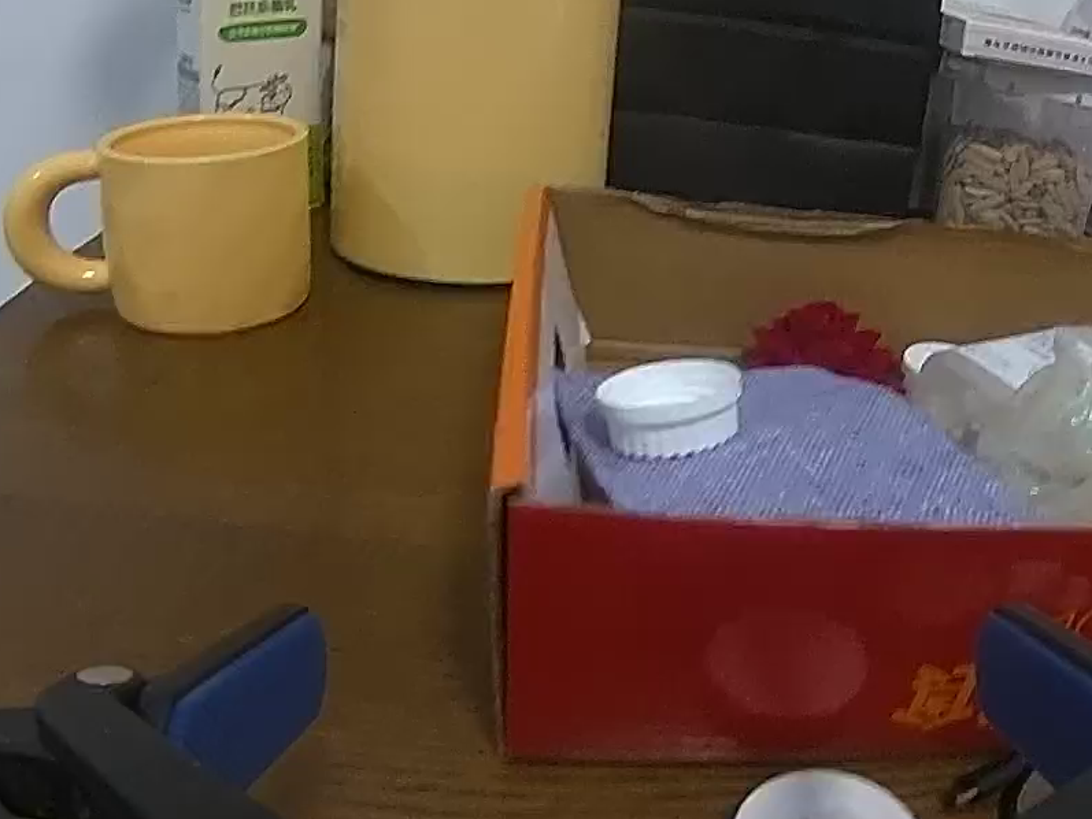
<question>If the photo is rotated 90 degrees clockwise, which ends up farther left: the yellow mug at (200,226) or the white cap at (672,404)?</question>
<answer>the white cap</answer>
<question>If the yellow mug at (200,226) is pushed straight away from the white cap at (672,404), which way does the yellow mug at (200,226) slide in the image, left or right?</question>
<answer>left</answer>
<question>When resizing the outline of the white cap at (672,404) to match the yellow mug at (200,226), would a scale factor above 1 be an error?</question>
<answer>no</answer>
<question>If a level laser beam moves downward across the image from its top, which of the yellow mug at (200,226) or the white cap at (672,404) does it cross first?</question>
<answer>the yellow mug</answer>
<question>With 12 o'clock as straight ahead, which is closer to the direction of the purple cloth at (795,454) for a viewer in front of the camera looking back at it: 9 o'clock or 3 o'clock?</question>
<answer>9 o'clock</answer>
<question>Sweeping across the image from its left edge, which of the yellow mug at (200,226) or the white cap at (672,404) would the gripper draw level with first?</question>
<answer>the yellow mug</answer>
